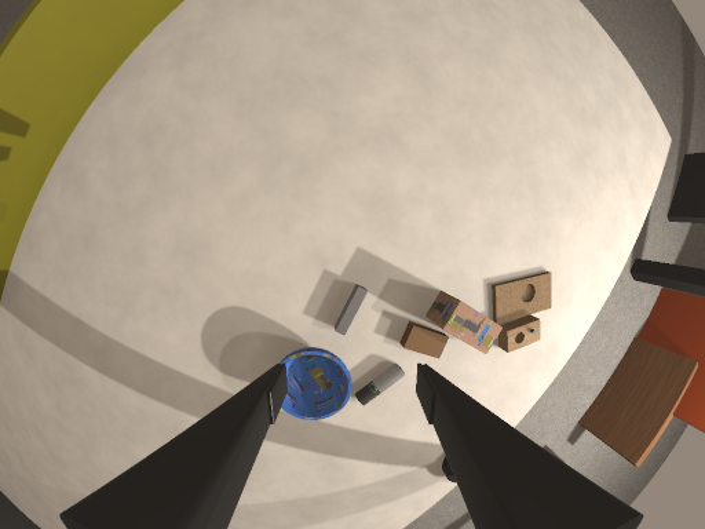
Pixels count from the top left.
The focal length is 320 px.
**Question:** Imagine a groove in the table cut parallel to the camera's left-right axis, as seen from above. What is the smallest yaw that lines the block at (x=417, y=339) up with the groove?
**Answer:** About 22°.

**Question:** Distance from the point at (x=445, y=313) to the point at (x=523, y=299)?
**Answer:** About 0.159 meters.

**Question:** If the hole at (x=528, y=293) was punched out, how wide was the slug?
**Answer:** About 0.029 meters.

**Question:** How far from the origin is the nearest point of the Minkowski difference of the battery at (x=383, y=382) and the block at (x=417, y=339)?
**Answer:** About 0.026 meters.

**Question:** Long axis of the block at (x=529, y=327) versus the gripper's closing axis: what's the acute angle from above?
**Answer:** About 11°.

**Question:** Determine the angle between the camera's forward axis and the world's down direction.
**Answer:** About 10°.

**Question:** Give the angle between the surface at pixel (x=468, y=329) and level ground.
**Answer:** About 0°.

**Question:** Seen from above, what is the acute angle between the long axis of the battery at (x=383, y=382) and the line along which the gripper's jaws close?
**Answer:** About 38°.

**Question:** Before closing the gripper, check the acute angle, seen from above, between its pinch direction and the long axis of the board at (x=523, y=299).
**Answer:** About 9°.

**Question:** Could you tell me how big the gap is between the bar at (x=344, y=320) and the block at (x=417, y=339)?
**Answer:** About 0.074 meters.

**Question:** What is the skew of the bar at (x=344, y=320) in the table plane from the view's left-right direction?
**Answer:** About 63°.

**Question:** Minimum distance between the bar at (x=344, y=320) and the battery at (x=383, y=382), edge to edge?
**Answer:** About 0.080 meters.

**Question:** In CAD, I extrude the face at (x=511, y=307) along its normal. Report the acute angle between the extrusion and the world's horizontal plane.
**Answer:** About 90°.

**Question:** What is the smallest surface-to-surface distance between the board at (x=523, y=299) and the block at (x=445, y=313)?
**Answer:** About 0.022 meters.

